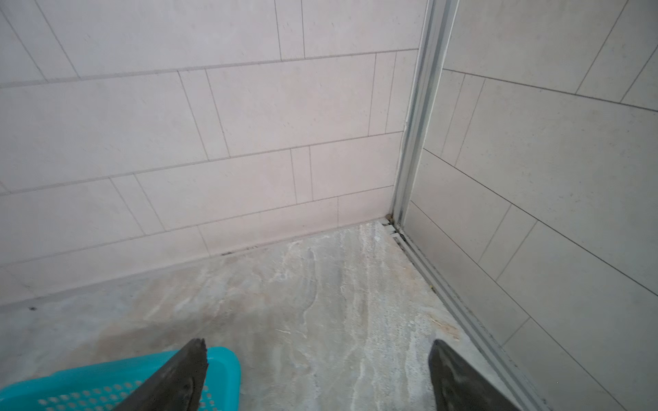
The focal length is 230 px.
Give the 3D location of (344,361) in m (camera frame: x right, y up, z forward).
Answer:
(0.038, -0.194, 0.333)

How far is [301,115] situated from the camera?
16.64 inches

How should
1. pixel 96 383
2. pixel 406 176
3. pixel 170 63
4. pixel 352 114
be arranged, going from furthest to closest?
pixel 406 176 → pixel 352 114 → pixel 170 63 → pixel 96 383

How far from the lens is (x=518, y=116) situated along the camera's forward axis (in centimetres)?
28.5

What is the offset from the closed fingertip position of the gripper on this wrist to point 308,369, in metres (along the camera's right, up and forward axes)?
(-0.012, -0.151, 0.235)

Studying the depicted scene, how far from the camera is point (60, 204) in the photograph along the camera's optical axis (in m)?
0.377

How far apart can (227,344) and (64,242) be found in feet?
1.141

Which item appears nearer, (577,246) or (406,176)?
(577,246)

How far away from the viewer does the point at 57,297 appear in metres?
0.436

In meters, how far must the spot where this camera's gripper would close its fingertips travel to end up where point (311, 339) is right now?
0.293

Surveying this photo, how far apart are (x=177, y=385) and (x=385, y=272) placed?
0.413 metres

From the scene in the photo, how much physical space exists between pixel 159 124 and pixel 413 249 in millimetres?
531

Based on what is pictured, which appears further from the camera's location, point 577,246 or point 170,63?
point 170,63

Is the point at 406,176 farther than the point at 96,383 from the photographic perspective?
Yes

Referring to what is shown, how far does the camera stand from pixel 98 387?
24.4 cm

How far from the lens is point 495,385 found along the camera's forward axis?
0.990 feet

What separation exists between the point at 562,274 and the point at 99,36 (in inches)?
25.13

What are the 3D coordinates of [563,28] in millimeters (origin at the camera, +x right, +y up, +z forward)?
(246, 179, 232)

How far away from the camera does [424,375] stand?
1.036 feet

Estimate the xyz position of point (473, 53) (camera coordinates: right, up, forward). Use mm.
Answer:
(214, 214, 318)

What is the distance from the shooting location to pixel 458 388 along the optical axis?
0.070 m

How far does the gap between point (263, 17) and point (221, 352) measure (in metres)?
0.421

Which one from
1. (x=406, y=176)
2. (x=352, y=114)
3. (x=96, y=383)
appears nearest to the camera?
(x=96, y=383)

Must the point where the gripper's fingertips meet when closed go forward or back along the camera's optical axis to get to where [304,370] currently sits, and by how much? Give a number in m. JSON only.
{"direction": "forward", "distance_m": 0.233}

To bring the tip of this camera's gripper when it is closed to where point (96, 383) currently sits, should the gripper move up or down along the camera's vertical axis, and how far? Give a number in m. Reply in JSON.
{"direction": "down", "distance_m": 0.111}

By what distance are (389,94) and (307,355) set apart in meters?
0.452

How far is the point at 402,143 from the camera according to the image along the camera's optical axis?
0.492 m
